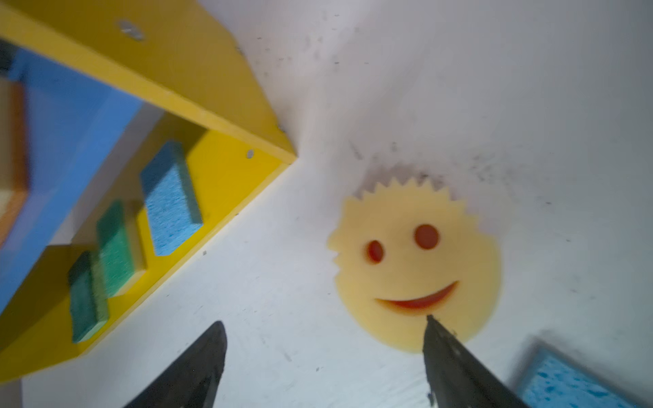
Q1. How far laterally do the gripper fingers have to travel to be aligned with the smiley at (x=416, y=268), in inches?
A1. Right by 2.2 inches.

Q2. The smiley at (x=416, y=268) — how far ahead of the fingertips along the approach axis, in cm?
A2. About 4.8 centimetres.

